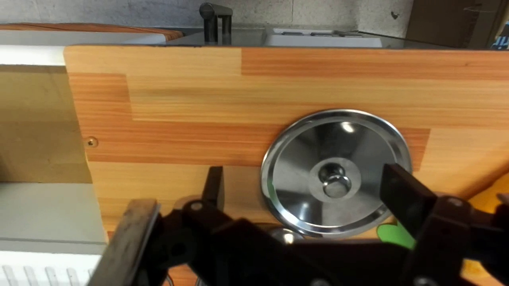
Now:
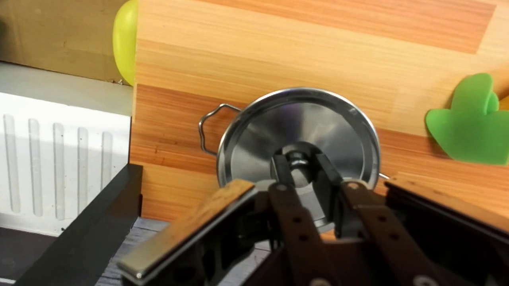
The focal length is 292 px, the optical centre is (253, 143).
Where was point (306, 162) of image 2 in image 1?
moved
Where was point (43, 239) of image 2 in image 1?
out of view
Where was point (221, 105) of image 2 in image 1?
hidden
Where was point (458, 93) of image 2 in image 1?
hidden
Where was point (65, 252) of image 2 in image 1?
out of view
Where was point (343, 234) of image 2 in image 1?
on the gripper
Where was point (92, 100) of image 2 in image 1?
[76, 234]
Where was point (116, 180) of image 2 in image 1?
out of view
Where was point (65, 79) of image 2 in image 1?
[55, 196]
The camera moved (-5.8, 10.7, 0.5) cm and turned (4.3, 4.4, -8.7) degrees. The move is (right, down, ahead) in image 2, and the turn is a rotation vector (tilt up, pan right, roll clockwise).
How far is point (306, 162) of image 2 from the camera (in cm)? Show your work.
Match in image 1: it moved, so can't triangulate
Depth: about 16.9 cm
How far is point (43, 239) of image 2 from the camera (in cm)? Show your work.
Match in image 1: out of view, so can't triangulate
Depth: about 24.6 cm
